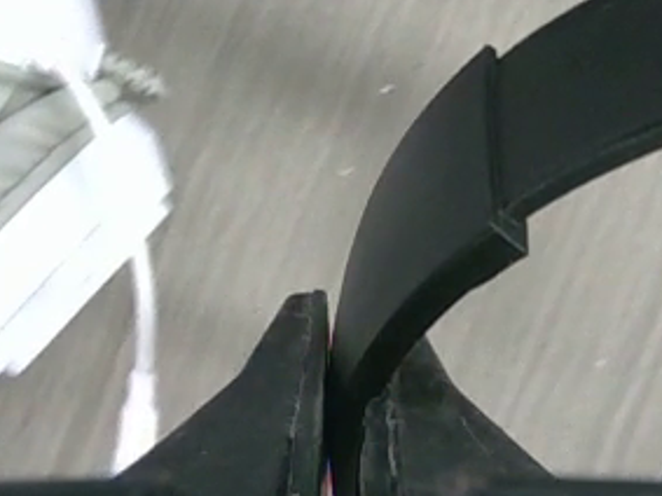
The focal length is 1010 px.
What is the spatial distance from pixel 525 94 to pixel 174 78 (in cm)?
29.3

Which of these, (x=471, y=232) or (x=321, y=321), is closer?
(x=471, y=232)

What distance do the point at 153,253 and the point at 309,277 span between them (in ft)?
0.194

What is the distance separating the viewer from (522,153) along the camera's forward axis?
0.285 feet

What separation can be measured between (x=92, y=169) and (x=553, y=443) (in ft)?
0.741

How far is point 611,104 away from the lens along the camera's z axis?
8.3cm

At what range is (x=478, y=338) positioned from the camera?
1.315ft

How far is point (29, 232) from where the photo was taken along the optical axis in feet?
0.896

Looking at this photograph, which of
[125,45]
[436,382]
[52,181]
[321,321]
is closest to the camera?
[436,382]

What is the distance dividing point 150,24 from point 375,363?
0.291 meters

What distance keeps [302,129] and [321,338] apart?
0.863ft

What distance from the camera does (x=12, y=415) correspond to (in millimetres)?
376

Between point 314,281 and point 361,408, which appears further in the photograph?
point 314,281

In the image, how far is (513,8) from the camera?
38.6 centimetres

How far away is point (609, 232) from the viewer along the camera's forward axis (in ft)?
1.324

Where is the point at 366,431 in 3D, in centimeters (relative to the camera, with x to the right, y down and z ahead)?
(0.3, 1.7, 9.7)

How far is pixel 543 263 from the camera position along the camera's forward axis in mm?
401

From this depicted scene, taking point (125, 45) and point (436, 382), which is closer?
point (436, 382)

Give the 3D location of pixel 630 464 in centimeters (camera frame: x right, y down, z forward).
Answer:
(12.4, 8.9, 41.8)

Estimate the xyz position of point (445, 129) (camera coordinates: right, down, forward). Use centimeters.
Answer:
(1.1, -1.2, 9.9)

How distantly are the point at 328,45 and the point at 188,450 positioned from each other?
0.304m

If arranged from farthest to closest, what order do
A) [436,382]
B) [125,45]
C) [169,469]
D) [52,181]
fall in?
[125,45] > [52,181] > [436,382] > [169,469]

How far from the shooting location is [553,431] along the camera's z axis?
16.16 inches
